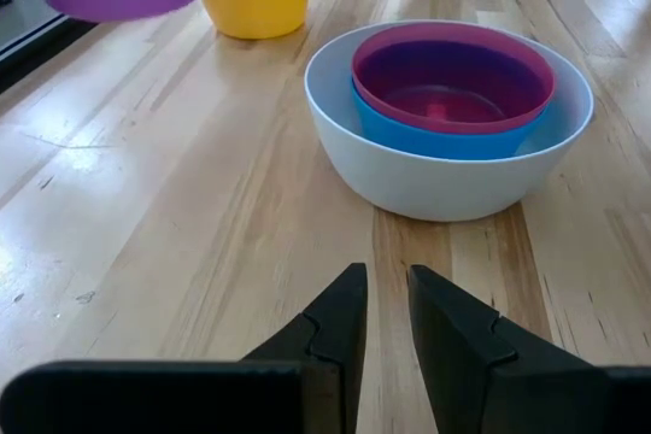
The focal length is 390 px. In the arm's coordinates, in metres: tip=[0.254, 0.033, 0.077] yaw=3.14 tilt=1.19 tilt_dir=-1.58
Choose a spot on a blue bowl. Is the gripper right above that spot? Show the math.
Blue bowl: pixel (415, 140)
Where the gripper would land: (380, 403)
Gap right in the image ≈ 0.020 m
Gap up in the image ≈ 0.106 m
Image right, in the arm's axes = (cos(yaw), sin(yaw)) = (cos(3.14), sin(3.14)) = (-1.000, 0.002)
Image up, in the arm's axes = (-sin(yaw), cos(yaw)) = (-0.002, -1.000)
Move = gap right × image right + gap up × image up = 0.020 × (-1.000, 0.002) + 0.106 × (-0.002, -1.000) = (-0.020, -0.106) m
Target = tip + move = (0.254, 0.033) + (-0.020, -0.106) = (0.234, -0.073) m
Distance to move = √((-0.020)² + (-0.106)²) = 0.108 m
Lined up (within 0.02 m)? 0.108 ≥ 0.02, so no
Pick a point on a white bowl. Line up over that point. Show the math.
White bowl: pixel (422, 187)
Where the gripper would land: (380, 403)
Gap right in the image ≈ 0.022 m
Gap up in the image ≈ 0.084 m
Image right, in the arm's axes = (cos(yaw), sin(yaw)) = (cos(3.14), sin(3.14)) = (-1.000, 0.002)
Image up, in the arm's axes = (-sin(yaw), cos(yaw)) = (-0.002, -1.000)
Move = gap right × image right + gap up × image up = 0.022 × (-1.000, 0.002) + 0.084 × (-0.002, -1.000) = (-0.022, -0.084) m
Target = tip + move = (0.254, 0.033) + (-0.022, -0.084) = (0.232, -0.051) m
Distance to move = √((-0.022)² + (-0.084)²) = 0.087 m
Lined up before the move (within 0.02 m)? 0.087 ≥ 0.02, so no
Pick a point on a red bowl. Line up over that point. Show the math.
Red bowl: pixel (446, 76)
Where the gripper would land: (380, 403)
Gap right in the image ≈ 0.056 m
Gap up in the image ≈ 0.212 m
Image right, in the arm's axes = (cos(yaw), sin(yaw)) = (cos(3.14), sin(3.14)) = (-1.000, 0.002)
Image up, in the arm's axes = (-sin(yaw), cos(yaw)) = (-0.002, -1.000)
Move = gap right × image right + gap up × image up = 0.056 × (-1.000, 0.002) + 0.212 × (-0.002, -1.000) = (-0.056, -0.212) m
Target = tip + move = (0.254, 0.033) + (-0.056, -0.212) = (0.198, -0.179) m
Distance to move = √((-0.056)² + (-0.212)²) = 0.219 m
Lined up before the move (within 0.02 m)? 0.219 ≥ 0.02, so no
